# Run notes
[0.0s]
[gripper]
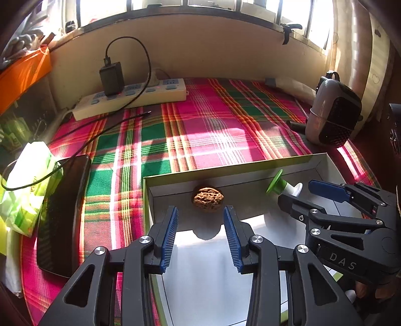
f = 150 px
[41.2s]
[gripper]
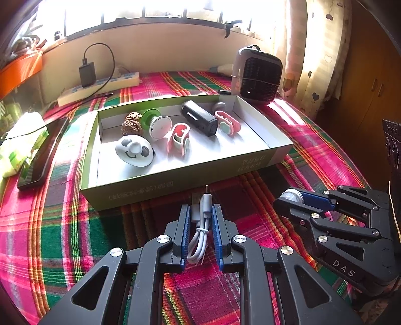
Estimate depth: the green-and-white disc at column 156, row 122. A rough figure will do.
18 centimetres

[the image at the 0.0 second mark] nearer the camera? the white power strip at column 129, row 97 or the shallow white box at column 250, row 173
the shallow white box

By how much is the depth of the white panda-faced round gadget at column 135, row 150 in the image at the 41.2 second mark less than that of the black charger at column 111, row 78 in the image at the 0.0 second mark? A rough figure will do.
7 centimetres

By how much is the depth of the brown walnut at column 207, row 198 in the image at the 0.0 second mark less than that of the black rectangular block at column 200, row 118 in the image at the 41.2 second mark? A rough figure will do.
7 centimetres

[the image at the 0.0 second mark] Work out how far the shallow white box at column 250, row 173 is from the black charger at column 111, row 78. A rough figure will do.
30 centimetres

